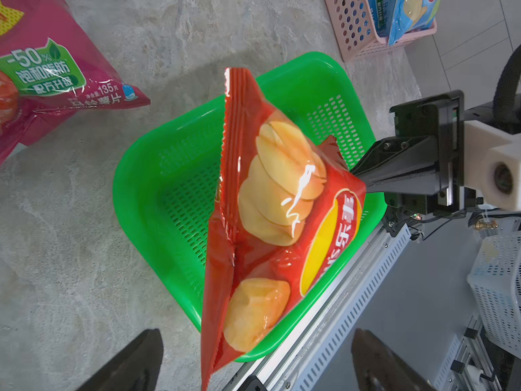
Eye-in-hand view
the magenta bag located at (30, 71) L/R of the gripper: left
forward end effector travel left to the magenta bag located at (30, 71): 149 mm
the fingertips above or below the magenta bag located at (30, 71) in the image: below
